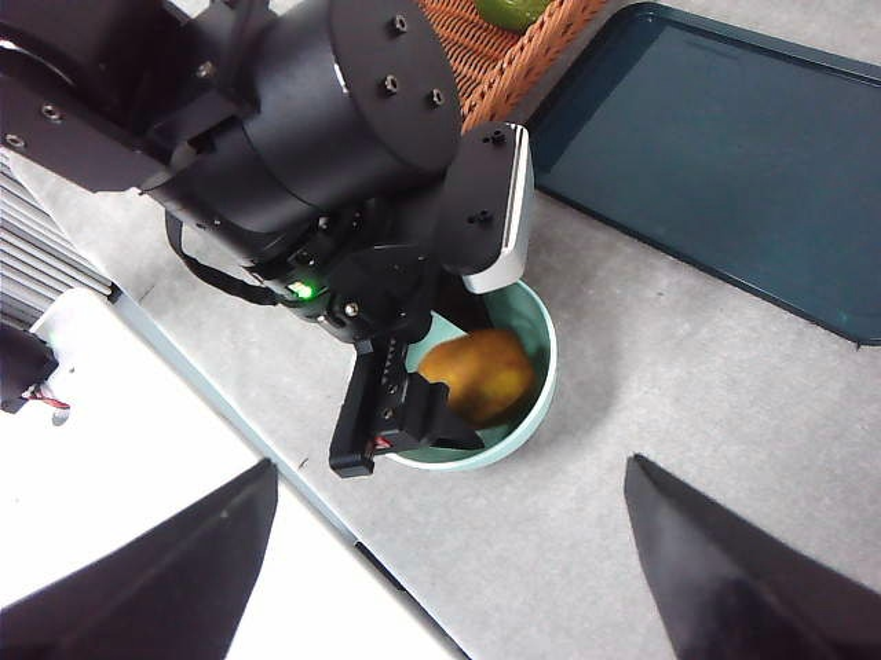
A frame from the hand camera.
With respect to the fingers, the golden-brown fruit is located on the right.
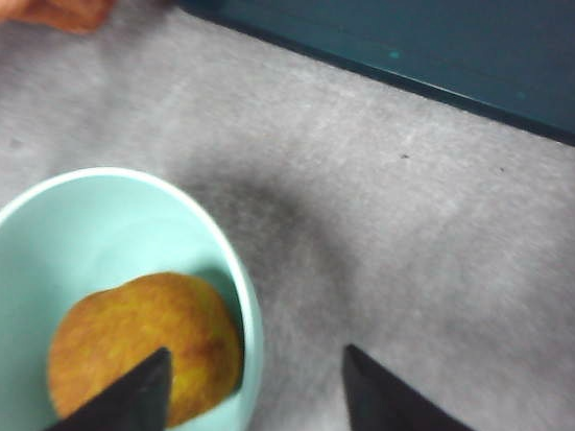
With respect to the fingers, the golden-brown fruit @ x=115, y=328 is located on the left.
